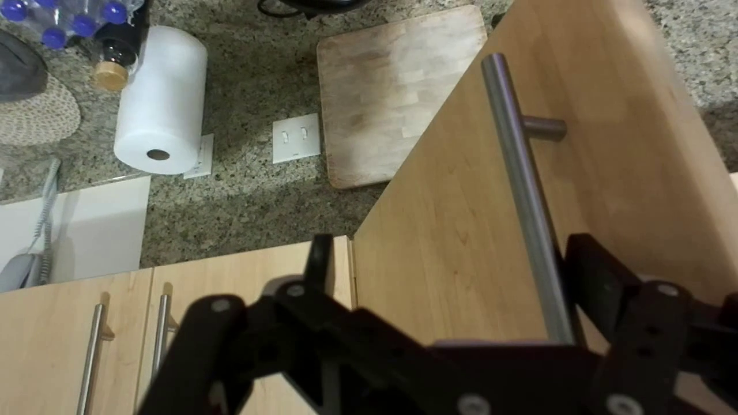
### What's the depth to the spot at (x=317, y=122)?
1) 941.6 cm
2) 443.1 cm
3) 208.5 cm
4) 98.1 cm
4

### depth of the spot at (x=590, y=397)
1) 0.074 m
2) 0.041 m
1

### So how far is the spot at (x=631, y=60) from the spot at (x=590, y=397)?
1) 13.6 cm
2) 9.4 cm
1

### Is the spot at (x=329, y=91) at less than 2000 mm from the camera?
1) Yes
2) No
1

